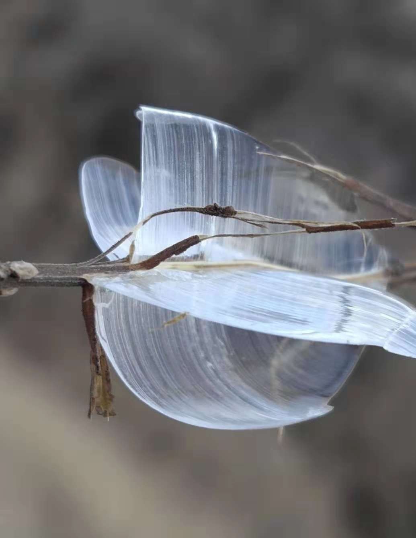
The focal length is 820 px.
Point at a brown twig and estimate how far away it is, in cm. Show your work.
Location: (97, 361)
Endpoints: (85, 281), (105, 417)
Apparent size = √((105 − 85)² + (417 − 281)²) = 137 px
Physical size ≈ 2.2 cm
Depth = focal length × physical size ÷ apparent size = 820 × 2.2 ÷ 137 = 13.2 cm
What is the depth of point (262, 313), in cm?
13.1
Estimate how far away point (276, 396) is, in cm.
14.4
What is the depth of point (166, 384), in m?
0.135
